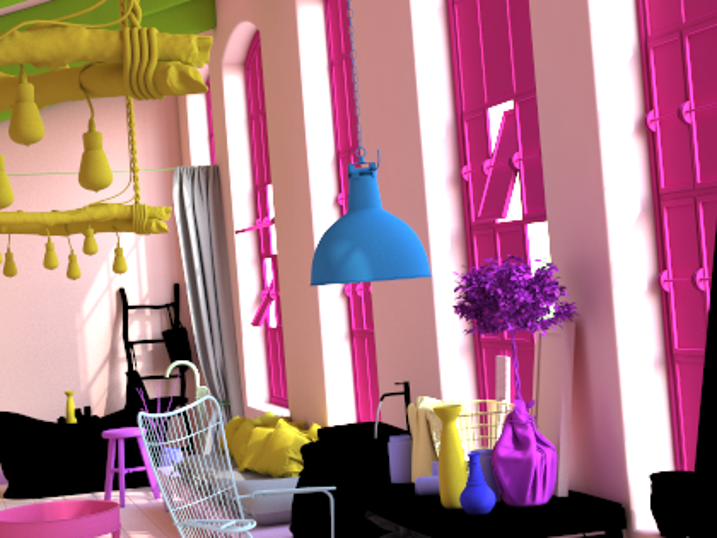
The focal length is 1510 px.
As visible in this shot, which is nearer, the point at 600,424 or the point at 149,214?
the point at 600,424

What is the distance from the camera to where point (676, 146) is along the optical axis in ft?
18.4

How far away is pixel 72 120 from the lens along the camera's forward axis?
14282 mm

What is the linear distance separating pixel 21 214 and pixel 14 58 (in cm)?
541

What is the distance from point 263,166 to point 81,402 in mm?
3524

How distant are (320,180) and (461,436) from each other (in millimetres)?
3913

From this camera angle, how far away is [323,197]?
392 inches

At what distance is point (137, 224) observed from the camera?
9758 mm

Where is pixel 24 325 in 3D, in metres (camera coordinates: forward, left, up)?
(14.12, 3.15, -0.53)

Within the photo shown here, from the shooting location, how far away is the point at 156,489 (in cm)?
1237

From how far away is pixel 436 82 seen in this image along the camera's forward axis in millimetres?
7717

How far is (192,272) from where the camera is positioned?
12.7 meters

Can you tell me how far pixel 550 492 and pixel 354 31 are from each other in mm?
3681

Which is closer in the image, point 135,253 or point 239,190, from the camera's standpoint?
point 239,190

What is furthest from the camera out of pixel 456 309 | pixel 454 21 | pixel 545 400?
pixel 454 21

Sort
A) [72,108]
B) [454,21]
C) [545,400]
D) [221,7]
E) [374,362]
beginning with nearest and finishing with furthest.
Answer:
[545,400] < [454,21] < [374,362] < [221,7] < [72,108]

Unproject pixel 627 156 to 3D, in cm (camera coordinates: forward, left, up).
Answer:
(575, -100, 42)

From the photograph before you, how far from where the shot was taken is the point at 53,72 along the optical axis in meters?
4.51

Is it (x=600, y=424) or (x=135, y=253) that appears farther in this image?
(x=135, y=253)

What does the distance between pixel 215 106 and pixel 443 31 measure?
527 centimetres

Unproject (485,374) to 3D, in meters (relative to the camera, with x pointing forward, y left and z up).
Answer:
(7.67, -0.63, -0.53)

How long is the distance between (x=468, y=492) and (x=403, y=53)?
2945 mm

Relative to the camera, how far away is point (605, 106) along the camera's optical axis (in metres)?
5.73
